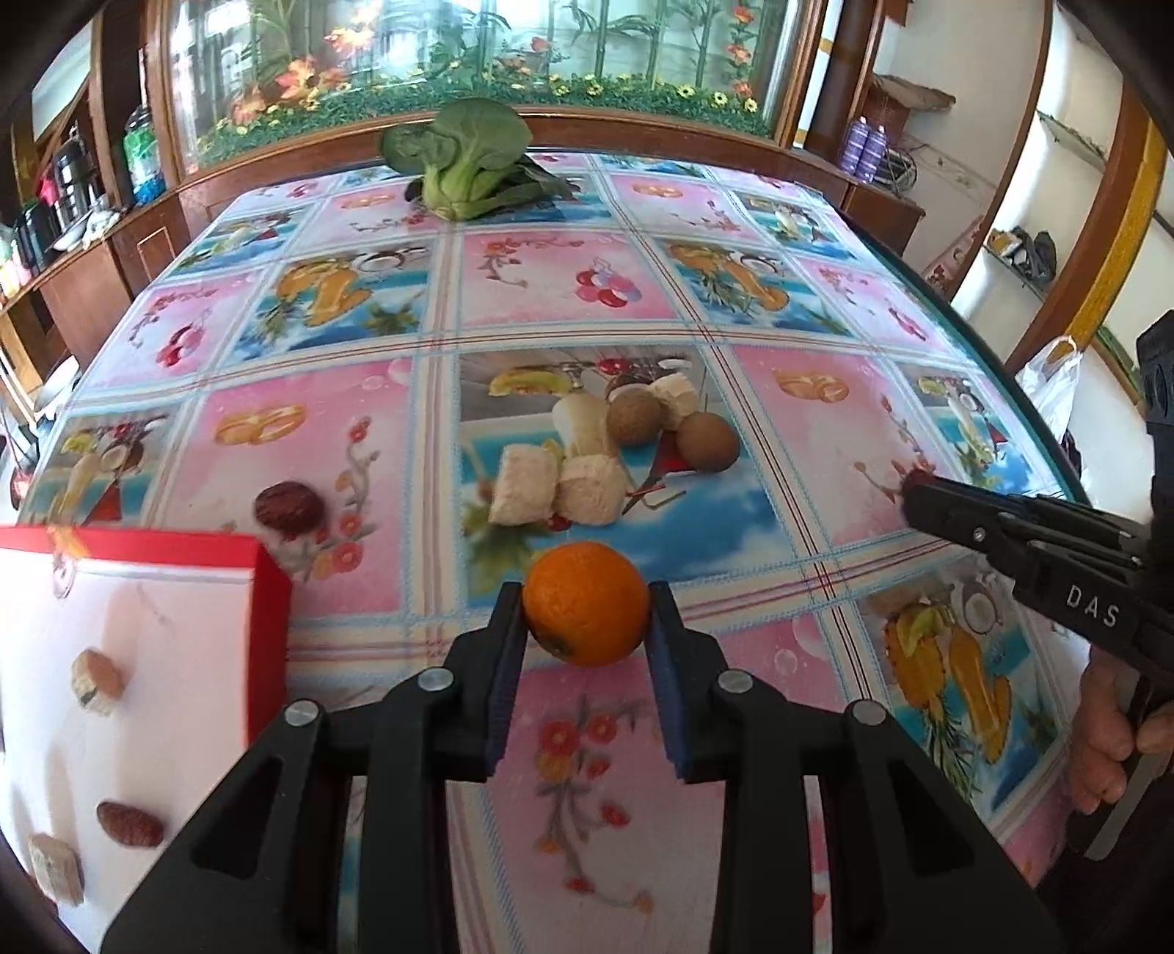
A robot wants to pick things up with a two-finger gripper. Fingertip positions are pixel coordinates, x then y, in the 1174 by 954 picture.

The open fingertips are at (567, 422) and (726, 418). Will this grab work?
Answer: Yes

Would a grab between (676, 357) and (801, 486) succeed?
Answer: No

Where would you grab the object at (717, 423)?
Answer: [[583, 409], [754, 478]]

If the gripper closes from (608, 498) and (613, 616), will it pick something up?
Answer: No

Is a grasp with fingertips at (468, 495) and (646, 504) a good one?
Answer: Yes

